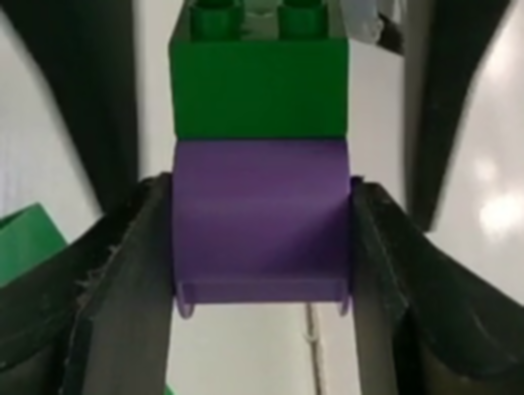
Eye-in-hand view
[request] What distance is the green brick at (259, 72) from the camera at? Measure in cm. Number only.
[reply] 13.9
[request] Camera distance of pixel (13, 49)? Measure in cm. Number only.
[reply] 33.1
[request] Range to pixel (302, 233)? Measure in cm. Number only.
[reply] 14.0
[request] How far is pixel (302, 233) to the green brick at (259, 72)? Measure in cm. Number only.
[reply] 2.9
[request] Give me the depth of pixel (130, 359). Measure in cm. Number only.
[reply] 10.5
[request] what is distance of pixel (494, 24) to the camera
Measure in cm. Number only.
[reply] 11.8
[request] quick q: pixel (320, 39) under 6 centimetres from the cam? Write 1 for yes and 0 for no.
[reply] 0
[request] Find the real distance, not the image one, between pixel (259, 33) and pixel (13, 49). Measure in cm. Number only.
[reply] 22.0
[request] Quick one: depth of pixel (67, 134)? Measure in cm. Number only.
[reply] 13.9
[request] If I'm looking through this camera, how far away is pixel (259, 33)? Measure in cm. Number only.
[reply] 14.0
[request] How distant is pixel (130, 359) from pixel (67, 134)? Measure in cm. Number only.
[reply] 5.0
